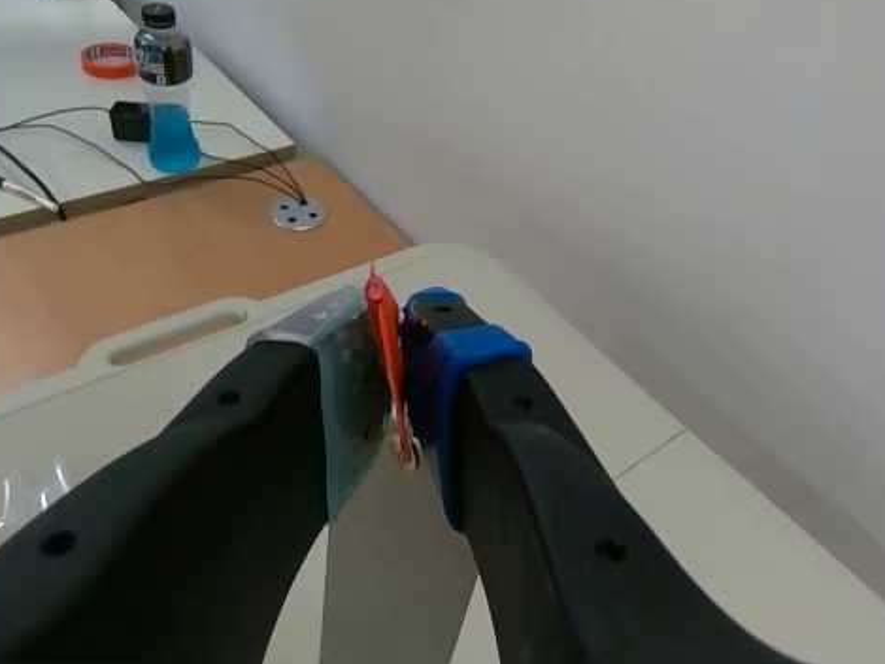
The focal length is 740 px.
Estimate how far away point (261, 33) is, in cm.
111.9
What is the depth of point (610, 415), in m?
0.538
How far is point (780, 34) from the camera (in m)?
0.527
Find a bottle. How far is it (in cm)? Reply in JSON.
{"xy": [163, 48], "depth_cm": 89.8}
